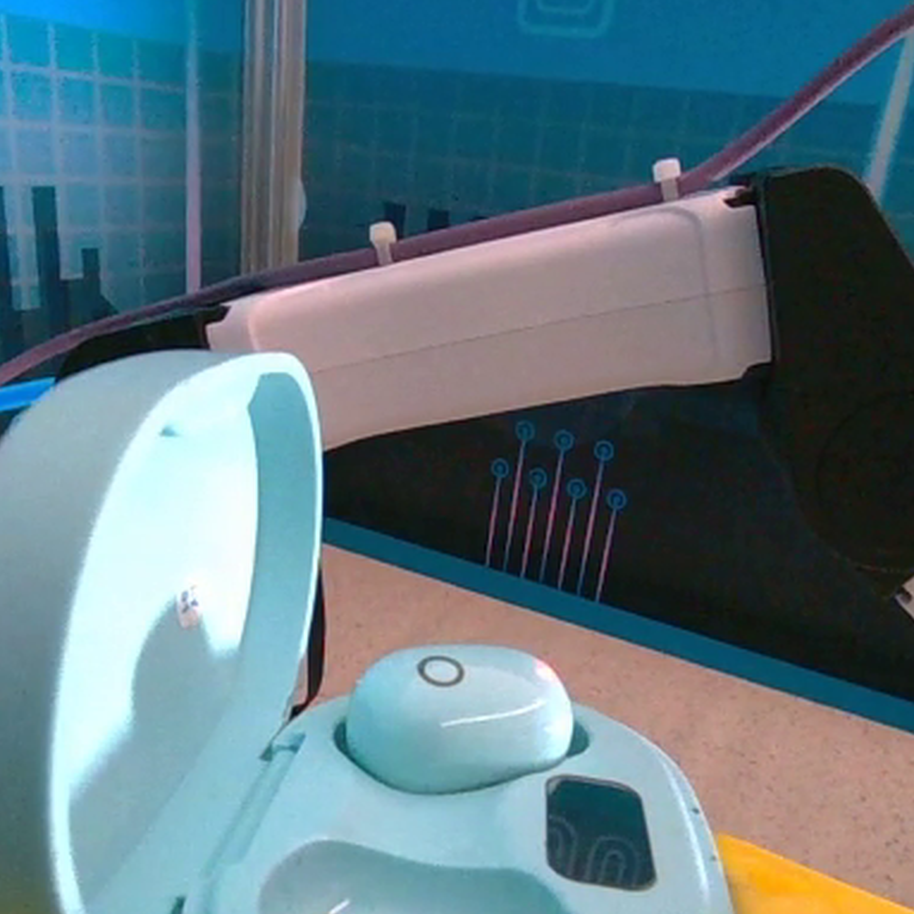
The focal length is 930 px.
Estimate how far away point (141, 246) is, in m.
0.76
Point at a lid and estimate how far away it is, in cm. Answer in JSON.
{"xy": [125, 600], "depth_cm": 6.5}
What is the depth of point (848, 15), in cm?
60.5
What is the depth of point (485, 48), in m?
0.72
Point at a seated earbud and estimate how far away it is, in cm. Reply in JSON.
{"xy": [442, 719], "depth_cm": 8.0}
